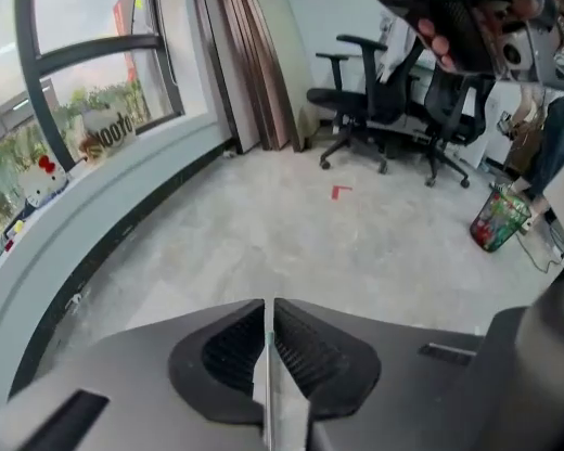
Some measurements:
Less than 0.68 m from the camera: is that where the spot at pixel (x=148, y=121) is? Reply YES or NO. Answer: NO
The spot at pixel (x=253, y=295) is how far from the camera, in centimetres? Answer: It's roughly 48.3 cm from the lens.
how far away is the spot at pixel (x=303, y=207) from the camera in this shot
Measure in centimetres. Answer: Close to 74.0 cm.
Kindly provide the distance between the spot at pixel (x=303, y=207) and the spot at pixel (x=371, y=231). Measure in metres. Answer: It comes to 0.308 m.
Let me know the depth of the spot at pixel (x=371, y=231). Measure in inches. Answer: It's about 23.4 in away.
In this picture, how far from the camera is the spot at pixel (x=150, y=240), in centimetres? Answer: 70.6 cm, roughly.
